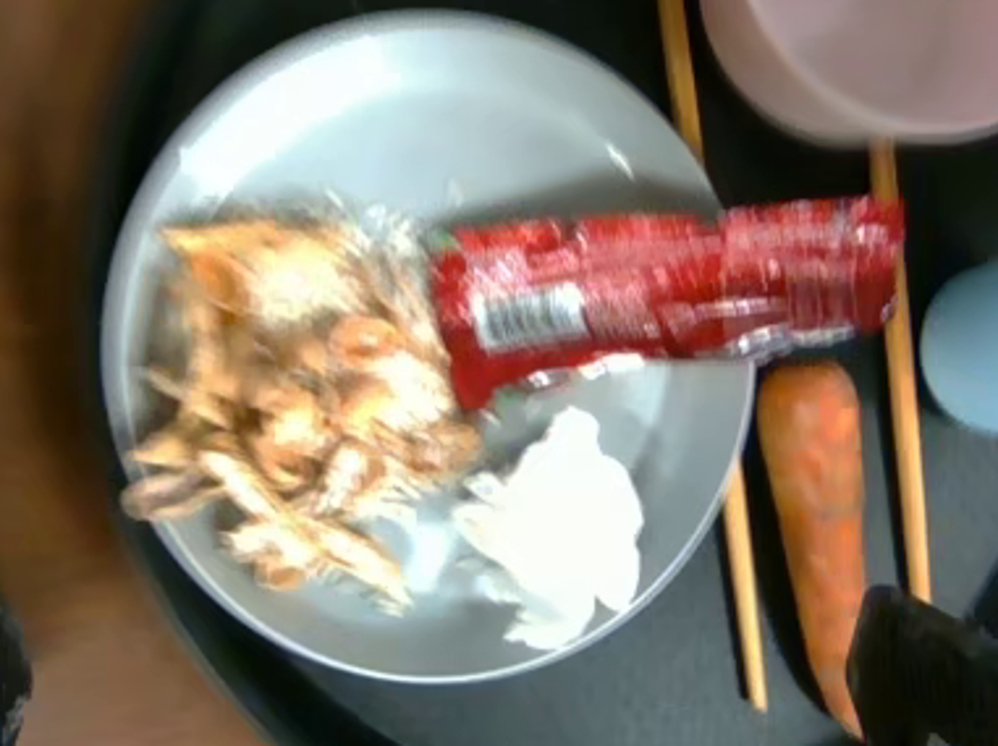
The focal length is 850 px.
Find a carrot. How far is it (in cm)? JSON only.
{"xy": [805, 399], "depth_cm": 25.9}
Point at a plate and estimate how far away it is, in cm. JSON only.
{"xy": [438, 116], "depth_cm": 25.7}
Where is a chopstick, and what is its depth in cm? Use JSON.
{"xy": [671, 11], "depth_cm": 27.7}
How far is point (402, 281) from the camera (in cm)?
25.0
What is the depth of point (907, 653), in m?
0.085
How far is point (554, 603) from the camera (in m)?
0.255
